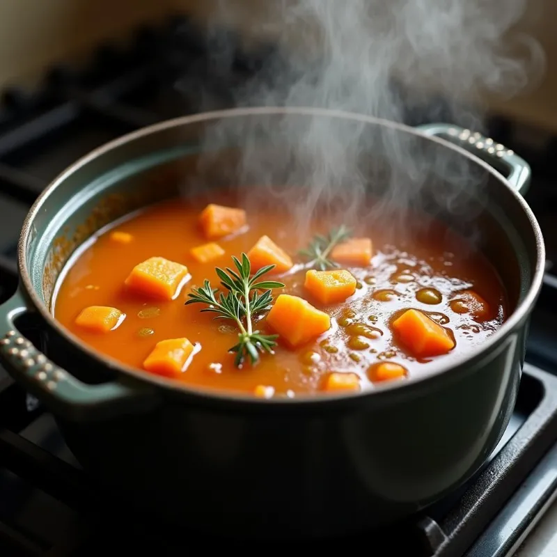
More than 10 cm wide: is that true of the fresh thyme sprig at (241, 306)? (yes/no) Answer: No
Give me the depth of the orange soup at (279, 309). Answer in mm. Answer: It's roughly 607 mm from the lens.
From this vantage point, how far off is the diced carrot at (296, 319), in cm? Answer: Roughly 60.1 cm from the viewpoint.
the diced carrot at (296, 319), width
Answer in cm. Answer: Looks like 3.0 cm.
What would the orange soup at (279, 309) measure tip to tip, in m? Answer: I'd guess 0.237 m.
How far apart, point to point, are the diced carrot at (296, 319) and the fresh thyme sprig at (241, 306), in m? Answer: 0.032 m or so.
